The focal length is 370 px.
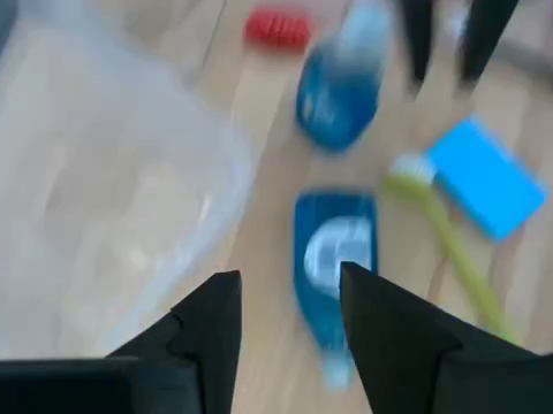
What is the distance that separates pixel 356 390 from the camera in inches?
13.19

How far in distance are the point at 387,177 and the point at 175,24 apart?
10.66 inches

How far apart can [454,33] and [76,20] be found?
0.391 m

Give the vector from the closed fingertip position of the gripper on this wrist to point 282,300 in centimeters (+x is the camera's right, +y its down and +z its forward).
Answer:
(0.3, 6.7, 23.6)

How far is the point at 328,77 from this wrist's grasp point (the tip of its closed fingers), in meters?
0.196

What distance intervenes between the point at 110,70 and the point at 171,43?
0.230 ft

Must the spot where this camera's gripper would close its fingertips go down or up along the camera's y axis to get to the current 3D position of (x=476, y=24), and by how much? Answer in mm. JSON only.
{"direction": "up", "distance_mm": 76}

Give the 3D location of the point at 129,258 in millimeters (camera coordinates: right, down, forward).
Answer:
(-141, 49, 347)

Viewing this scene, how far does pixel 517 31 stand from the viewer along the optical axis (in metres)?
0.403

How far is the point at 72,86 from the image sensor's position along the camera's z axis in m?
0.372

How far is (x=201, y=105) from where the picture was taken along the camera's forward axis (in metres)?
0.376

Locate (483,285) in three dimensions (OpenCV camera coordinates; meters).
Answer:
(0.189, 0.073, 0.353)

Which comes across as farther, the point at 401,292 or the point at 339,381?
the point at 339,381

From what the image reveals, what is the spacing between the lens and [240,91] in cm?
38.0

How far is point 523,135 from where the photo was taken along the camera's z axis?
38.4 cm

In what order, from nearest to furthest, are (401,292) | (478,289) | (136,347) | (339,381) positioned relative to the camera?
(136,347), (401,292), (339,381), (478,289)

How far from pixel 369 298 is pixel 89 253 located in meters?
0.332

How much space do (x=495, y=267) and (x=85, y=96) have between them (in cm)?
43.6

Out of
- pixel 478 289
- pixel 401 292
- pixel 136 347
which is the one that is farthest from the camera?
pixel 478 289

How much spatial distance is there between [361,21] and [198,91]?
0.678 feet

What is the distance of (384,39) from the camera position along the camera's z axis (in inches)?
8.77

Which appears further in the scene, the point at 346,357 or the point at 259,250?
the point at 259,250

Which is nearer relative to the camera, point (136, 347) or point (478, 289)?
point (136, 347)

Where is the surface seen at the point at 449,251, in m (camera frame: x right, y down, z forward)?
(0.162, 0.042, 0.359)

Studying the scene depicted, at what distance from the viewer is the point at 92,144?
0.364m

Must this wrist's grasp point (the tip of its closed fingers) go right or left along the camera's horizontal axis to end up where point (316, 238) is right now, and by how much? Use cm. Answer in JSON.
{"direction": "right", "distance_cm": 3.0}

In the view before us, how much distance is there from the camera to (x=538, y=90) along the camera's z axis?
0.392m
